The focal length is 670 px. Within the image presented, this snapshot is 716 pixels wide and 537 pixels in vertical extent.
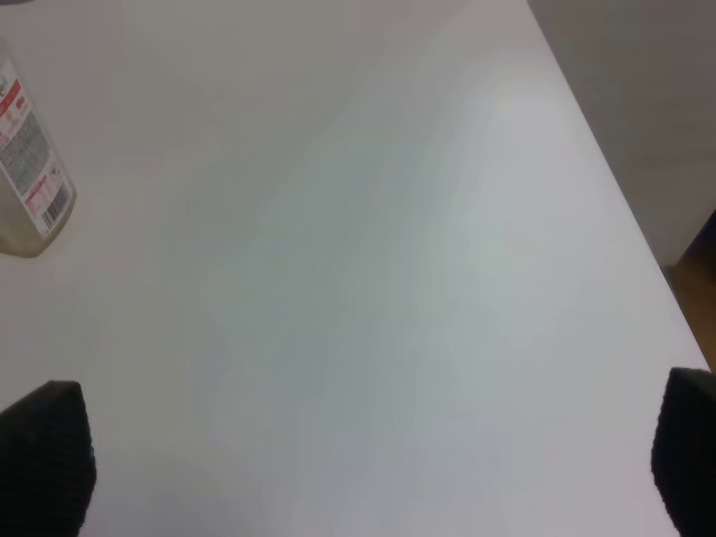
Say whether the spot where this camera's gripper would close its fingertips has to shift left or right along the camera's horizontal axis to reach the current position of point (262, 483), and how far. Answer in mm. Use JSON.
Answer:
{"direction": "left", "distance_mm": 51}

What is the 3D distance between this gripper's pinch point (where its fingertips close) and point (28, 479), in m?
0.06

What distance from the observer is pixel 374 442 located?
35.0cm

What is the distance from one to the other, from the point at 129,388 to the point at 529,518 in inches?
8.54

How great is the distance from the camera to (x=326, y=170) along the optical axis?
472 mm

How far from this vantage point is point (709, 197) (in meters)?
1.13

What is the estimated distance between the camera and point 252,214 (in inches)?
17.52

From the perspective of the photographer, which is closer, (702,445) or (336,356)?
(702,445)

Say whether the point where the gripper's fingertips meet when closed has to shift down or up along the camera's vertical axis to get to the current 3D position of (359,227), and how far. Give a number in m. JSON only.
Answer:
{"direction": "up", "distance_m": 0.060}

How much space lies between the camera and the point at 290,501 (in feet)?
1.08

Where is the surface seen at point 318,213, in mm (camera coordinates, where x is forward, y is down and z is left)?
(447, -39, 25)

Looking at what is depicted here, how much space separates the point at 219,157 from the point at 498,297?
217mm

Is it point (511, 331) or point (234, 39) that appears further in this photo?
point (234, 39)

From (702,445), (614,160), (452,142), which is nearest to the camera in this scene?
(702,445)

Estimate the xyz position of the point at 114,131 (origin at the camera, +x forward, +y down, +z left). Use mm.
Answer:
(491, -102, 174)

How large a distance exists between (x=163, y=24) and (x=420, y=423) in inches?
16.17

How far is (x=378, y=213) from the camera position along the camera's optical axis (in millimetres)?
448

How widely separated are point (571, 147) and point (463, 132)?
0.255 feet

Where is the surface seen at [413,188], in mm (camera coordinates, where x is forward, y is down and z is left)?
(463, -58, -40)

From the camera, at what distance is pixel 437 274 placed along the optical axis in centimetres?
41.8

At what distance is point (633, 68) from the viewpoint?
910 mm

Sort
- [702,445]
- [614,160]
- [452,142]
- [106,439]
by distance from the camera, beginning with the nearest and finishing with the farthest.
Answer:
1. [702,445]
2. [106,439]
3. [452,142]
4. [614,160]

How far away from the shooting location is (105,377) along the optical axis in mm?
370

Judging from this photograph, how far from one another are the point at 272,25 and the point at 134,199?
0.22 meters

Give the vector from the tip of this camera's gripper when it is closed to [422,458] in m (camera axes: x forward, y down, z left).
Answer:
(0.226, 0.064, -0.029)

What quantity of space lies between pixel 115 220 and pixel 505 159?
27.0 cm
